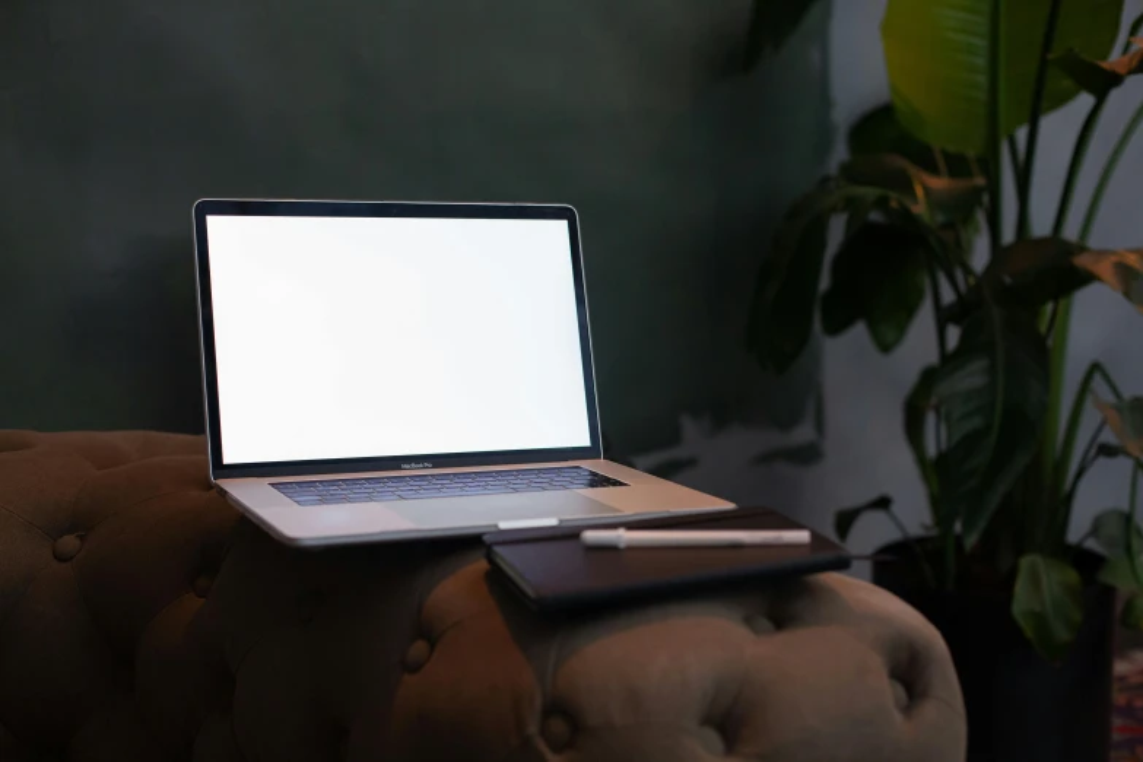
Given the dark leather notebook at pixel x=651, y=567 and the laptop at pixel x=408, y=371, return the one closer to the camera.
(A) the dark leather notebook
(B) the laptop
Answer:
A
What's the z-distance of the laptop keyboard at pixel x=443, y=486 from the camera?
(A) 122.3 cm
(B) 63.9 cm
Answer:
A
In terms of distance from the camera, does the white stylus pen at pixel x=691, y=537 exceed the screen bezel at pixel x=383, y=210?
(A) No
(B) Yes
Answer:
A
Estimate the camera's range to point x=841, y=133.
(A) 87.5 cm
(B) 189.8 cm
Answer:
B
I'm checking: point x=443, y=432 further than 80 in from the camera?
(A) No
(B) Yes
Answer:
A
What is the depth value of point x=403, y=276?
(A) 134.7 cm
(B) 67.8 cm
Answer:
A
